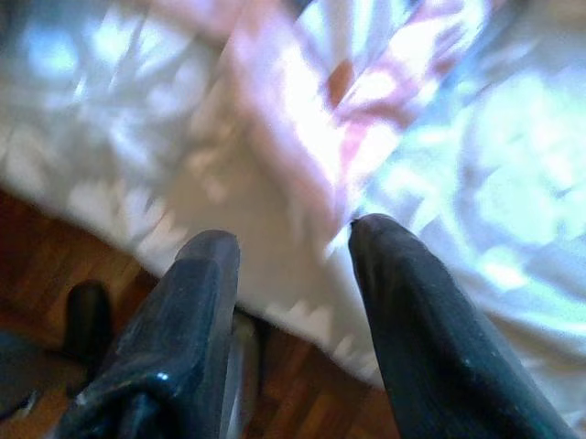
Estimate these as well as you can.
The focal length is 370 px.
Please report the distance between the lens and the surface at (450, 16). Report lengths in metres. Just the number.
0.181
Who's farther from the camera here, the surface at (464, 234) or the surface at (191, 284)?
surface at (464, 234)
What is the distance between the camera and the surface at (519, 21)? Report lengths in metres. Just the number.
0.215
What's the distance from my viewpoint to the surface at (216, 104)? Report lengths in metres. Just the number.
0.221
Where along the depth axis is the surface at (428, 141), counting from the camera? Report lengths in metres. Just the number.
0.214
